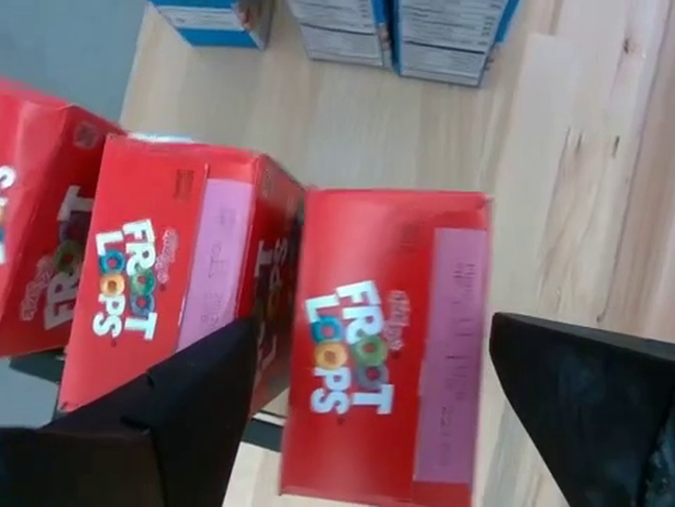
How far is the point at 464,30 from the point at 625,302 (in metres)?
0.269

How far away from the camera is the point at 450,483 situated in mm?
96

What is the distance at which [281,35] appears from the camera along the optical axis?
238mm

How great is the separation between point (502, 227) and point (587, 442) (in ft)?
1.005

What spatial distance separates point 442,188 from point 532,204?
170 millimetres

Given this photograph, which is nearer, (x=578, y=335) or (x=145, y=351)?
(x=578, y=335)

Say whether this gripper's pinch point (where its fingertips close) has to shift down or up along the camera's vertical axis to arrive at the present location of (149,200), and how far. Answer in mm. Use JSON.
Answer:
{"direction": "up", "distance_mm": 33}

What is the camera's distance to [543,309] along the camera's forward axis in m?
0.353

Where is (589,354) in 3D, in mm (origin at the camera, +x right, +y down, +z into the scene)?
(42, 17, 76)

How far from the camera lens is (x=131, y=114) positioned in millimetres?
246

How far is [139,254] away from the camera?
4.35 inches

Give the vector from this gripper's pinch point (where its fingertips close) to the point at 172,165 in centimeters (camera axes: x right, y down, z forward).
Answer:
(-4.9, -4.2, 0.2)

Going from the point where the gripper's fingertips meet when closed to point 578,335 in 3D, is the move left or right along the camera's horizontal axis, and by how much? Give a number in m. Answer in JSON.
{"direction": "right", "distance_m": 0.035}

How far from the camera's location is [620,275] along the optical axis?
34.6cm

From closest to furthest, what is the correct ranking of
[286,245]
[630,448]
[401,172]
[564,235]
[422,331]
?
[630,448] < [422,331] < [286,245] < [401,172] < [564,235]

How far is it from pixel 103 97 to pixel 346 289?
1.548m

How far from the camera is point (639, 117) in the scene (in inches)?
13.87

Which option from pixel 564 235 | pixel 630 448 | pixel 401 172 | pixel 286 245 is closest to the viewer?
pixel 630 448

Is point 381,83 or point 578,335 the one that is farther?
point 381,83

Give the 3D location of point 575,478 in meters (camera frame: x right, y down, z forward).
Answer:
(0.040, 0.038, 0.076)

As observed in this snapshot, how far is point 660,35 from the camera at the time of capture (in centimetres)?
35.4

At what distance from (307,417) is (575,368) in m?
0.056

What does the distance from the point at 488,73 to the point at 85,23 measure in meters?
1.600

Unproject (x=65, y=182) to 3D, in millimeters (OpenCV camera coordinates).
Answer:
(-75, -20, 124)

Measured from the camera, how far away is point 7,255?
0.116 metres

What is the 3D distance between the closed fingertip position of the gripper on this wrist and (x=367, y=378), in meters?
0.012

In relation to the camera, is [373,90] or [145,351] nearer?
[145,351]
